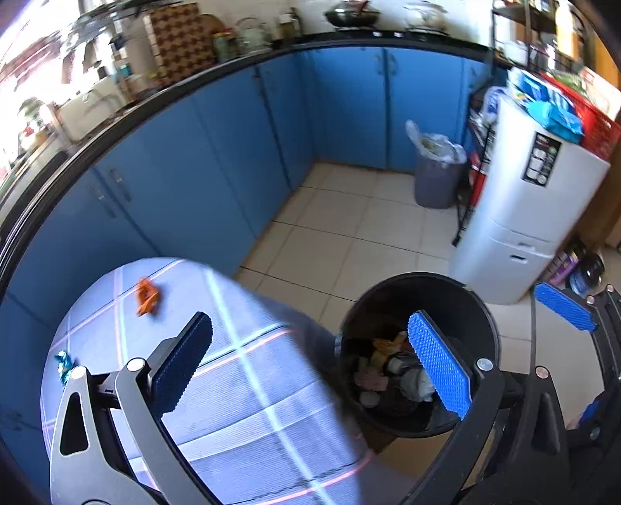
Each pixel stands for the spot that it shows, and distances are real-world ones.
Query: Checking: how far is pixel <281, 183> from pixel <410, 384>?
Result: 103.0 centimetres.
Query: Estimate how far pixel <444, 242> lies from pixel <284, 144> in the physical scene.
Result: 87.7 centimetres.
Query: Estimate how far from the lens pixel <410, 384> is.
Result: 36.9 centimetres.
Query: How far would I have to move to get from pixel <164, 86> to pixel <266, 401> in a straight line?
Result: 120.3 centimetres.
